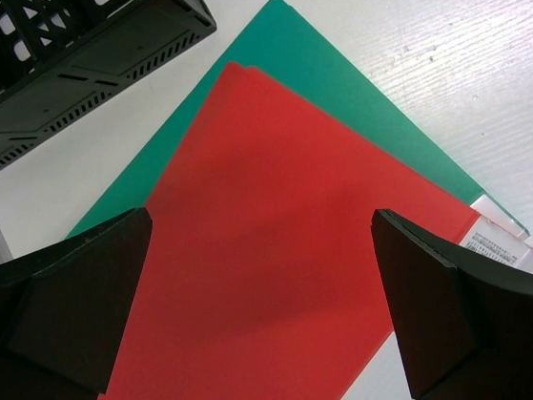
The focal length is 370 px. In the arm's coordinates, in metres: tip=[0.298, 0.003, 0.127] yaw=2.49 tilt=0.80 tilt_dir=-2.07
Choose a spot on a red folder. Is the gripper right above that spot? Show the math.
Red folder: pixel (259, 305)
Spot straight below the gripper: (292, 182)
Gap right in the picture: about -0.023 m
Gap up in the picture: about -0.090 m
Picture right, in the arm's axes = (cos(yaw), sin(yaw)) = (cos(2.49), sin(2.49)) = (-0.795, 0.606)
Picture up, in the arm's axes = (-sin(yaw), cos(yaw)) = (-0.606, -0.795)
Move = gap right * picture right + gap up * picture up = -0.023 * (-0.795, 0.606) + (-0.090) * (-0.606, -0.795) = (0.073, 0.058) m
Goal = tip + move = (0.298, 0.003) + (0.073, 0.058) = (0.371, 0.061) m
Distance to move = sqrt(0.073^2 + 0.058^2) = 0.093 m
Lined up (within 0.02 m)? 0.093 >= 0.02, so no
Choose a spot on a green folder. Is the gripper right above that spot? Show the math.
Green folder: pixel (278, 42)
Spot straight below the gripper: (292, 182)
Gap right in the picture: about -0.011 m
Gap up in the picture: about 0.100 m
Picture right, in the arm's axes = (cos(yaw), sin(yaw)) = (cos(2.49), sin(2.49)) = (-0.795, 0.606)
Picture up, in the arm's axes = (-sin(yaw), cos(yaw)) = (-0.606, -0.795)
Move = gap right * picture right + gap up * picture up = -0.011 * (-0.795, 0.606) + 0.100 * (-0.606, -0.795) = (-0.052, -0.086) m
Goal = tip + move = (0.298, 0.003) + (-0.052, -0.086) = (0.246, -0.083) m
Distance to move = sqrt((-0.052)^2 + (-0.086)^2) = 0.100 m
Lined up (within 0.02 m)? 0.100 >= 0.02, so no
